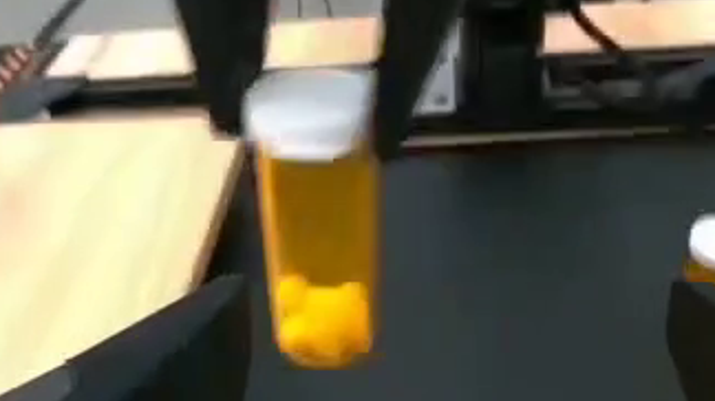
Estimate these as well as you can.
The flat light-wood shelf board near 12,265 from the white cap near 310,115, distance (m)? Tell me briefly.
Estimated: 0.303 metres.
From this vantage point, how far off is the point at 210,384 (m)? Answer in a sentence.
The camera is 0.089 metres from the point at 210,384.
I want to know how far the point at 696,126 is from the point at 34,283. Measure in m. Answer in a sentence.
The distance is about 0.400 metres.
